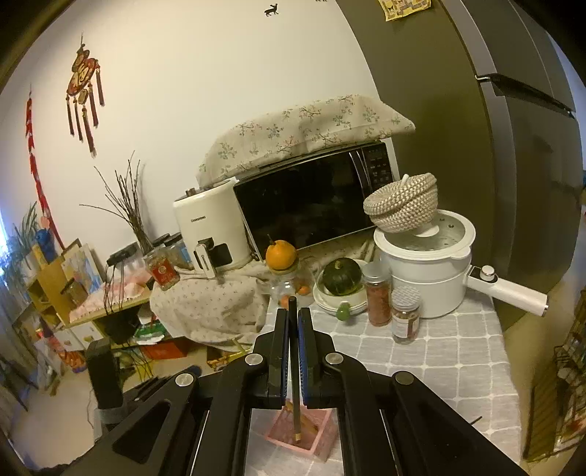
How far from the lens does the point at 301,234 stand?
644 mm

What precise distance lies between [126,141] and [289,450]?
4.086 ft

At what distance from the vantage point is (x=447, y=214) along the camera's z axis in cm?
44.3

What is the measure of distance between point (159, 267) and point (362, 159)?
77.8 centimetres

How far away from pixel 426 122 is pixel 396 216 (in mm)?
431

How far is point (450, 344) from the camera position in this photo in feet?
1.158

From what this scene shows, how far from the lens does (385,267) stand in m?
0.428

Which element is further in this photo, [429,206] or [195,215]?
[195,215]

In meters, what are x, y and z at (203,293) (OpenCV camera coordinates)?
(-0.313, 0.125, 0.726)

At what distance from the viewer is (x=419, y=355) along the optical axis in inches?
14.48

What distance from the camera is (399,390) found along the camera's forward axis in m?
0.060

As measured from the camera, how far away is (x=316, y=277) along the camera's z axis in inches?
25.31

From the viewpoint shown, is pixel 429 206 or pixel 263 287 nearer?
pixel 429 206

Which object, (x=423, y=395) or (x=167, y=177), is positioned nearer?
(x=423, y=395)

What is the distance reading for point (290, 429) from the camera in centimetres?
28.0

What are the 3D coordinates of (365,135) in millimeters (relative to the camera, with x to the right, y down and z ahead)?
(183, -315, 504)

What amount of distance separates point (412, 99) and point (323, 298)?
0.696 m
